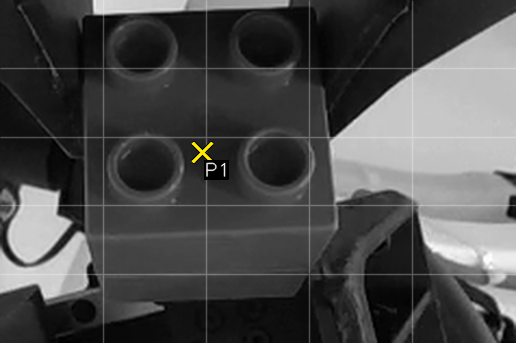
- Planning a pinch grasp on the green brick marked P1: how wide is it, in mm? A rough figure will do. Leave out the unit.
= 31
